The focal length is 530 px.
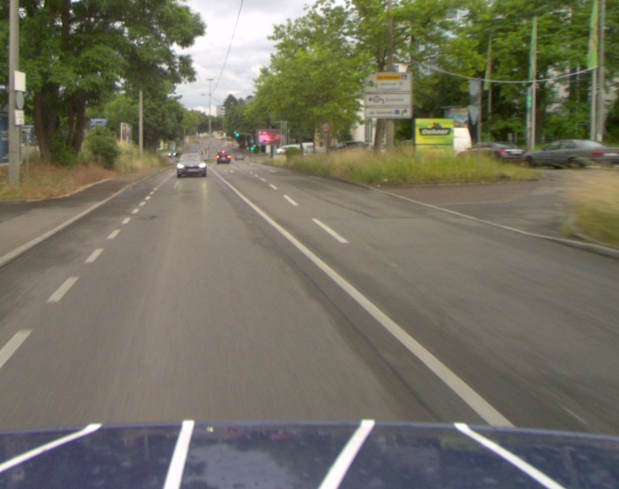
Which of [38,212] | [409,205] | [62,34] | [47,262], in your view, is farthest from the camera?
[62,34]

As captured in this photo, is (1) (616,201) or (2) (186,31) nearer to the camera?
(1) (616,201)

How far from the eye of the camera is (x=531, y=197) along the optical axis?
1661 centimetres

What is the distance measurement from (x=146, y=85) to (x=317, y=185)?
847 centimetres

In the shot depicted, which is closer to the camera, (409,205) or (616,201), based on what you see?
(616,201)

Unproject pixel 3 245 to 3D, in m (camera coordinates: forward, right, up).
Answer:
(8.62, -5.44, -0.11)

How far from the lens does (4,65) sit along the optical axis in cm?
1572

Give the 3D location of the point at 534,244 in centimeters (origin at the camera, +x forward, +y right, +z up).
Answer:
(1006, 356, 9)

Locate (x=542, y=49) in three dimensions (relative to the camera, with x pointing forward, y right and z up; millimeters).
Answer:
(38615, 15180, 13325)

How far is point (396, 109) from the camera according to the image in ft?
80.1

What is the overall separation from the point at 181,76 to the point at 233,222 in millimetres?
12639

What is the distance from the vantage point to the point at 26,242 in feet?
29.2

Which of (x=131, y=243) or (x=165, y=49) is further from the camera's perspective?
(x=165, y=49)

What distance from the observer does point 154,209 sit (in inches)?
573

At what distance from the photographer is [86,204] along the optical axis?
1523 centimetres

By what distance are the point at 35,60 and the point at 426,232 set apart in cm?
1494

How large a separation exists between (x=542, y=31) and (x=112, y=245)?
40.0 m

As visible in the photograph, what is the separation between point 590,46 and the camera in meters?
39.0

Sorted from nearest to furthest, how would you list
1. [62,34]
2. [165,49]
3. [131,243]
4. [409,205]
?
1. [131,243]
2. [409,205]
3. [62,34]
4. [165,49]

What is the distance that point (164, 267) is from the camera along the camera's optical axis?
7459mm

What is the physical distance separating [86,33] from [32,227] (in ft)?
43.6

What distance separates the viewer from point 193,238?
968 cm

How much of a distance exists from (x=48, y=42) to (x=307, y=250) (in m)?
14.6
